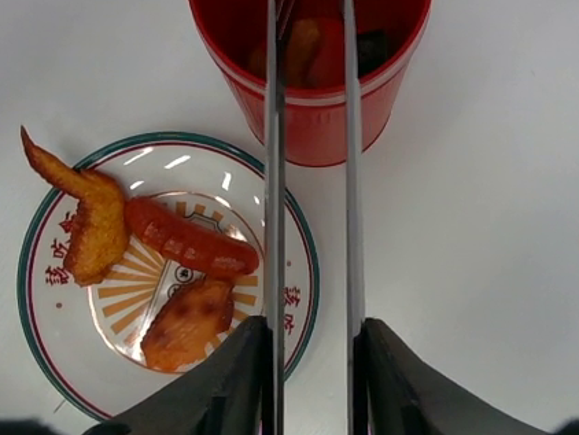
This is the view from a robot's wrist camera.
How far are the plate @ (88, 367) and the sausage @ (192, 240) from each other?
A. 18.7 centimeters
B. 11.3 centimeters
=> B
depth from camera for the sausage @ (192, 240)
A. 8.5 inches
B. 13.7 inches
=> B
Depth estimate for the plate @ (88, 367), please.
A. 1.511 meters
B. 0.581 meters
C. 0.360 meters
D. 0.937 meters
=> C
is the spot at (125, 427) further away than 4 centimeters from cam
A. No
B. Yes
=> B
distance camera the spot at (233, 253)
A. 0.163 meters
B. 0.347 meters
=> B
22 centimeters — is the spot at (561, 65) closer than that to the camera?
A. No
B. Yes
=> A
